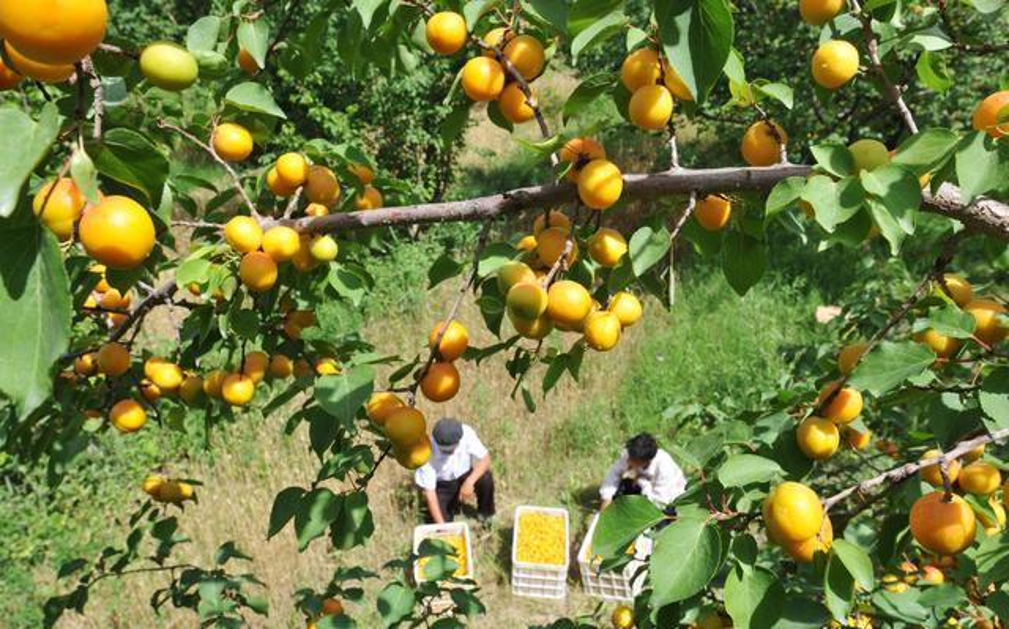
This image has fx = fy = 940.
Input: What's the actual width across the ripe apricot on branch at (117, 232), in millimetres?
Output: Approximately 45mm.
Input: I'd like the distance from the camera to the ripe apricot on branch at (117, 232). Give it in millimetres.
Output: Approximately 600mm.
